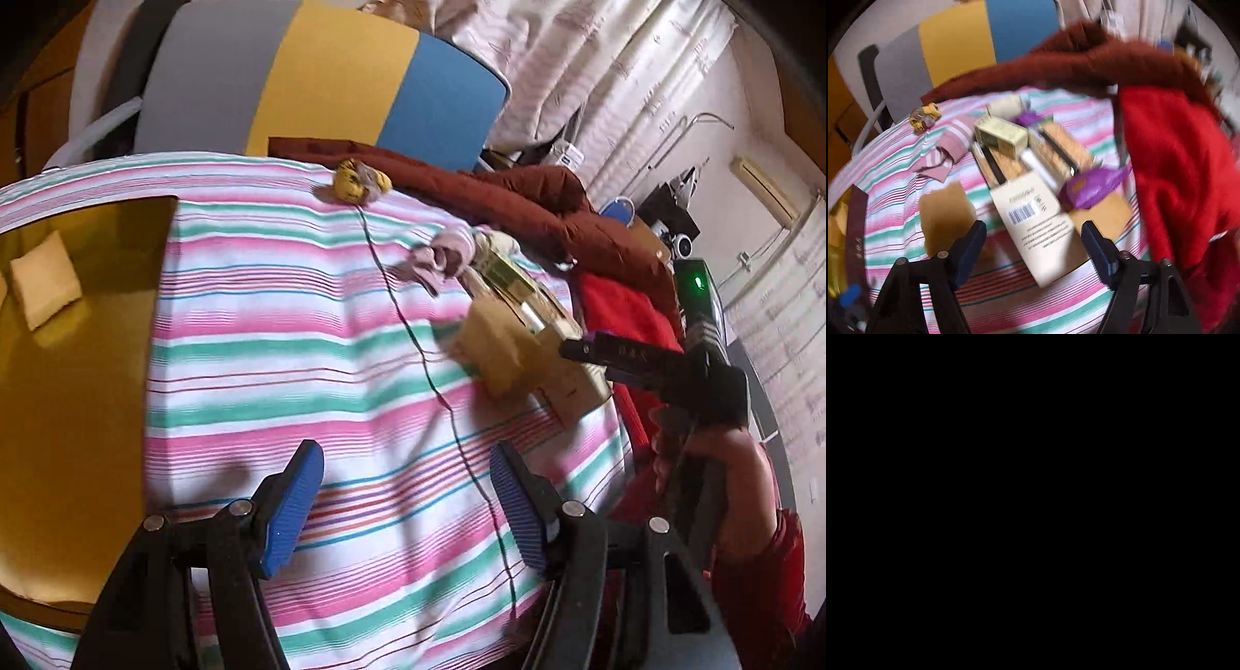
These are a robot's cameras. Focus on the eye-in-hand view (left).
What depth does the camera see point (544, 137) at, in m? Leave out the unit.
0.987

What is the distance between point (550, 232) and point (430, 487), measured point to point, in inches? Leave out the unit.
18.2

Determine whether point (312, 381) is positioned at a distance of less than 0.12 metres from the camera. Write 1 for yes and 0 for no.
0

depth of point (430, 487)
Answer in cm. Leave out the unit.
18.7

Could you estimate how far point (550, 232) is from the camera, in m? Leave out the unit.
0.463

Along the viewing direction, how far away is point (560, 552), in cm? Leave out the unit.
6.2

